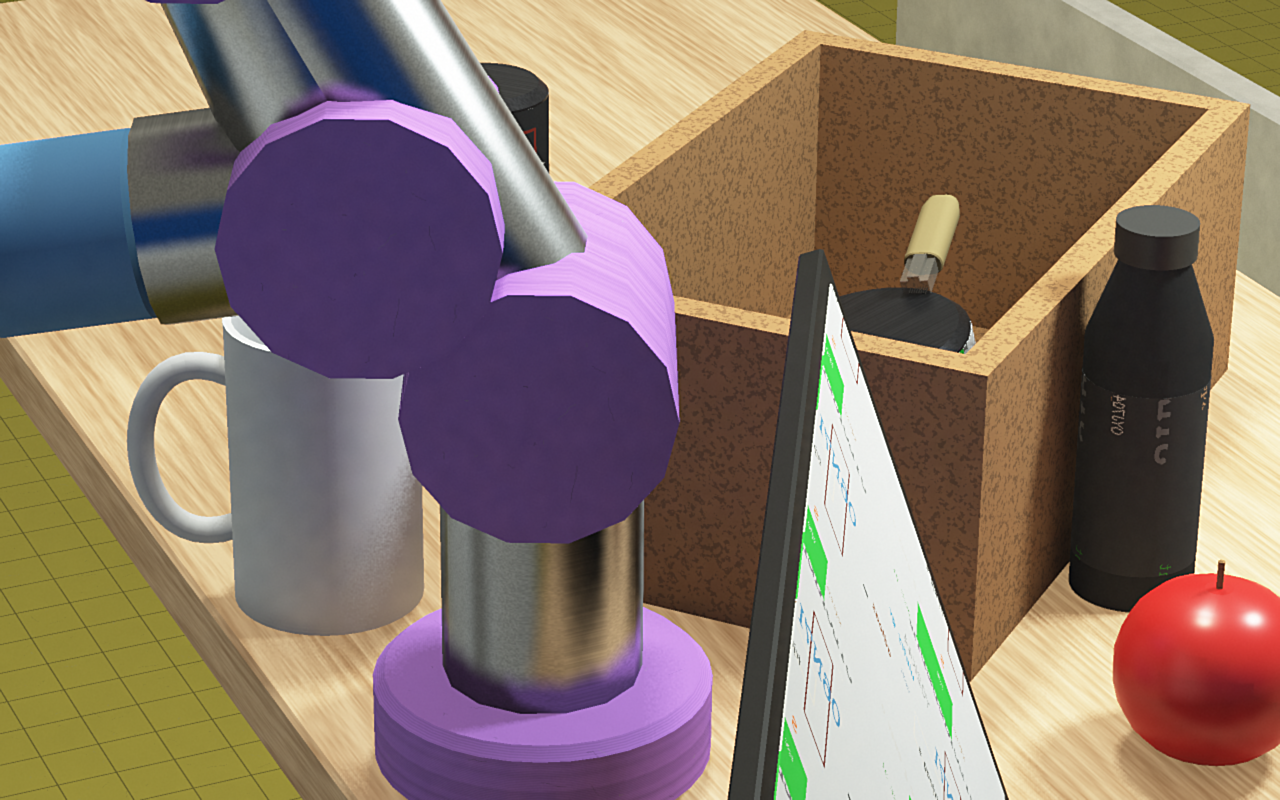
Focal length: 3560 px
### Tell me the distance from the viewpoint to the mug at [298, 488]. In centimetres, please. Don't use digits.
one hundred twenty-seven centimetres

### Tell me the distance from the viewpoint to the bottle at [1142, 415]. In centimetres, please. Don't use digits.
one hundred twenty-eight centimetres

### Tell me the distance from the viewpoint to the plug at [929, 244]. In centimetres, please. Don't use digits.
one hundred forty-three centimetres

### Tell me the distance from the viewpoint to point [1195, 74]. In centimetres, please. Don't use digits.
two hundred ninety-two centimetres

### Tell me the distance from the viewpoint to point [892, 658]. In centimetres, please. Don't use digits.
one hundred two centimetres

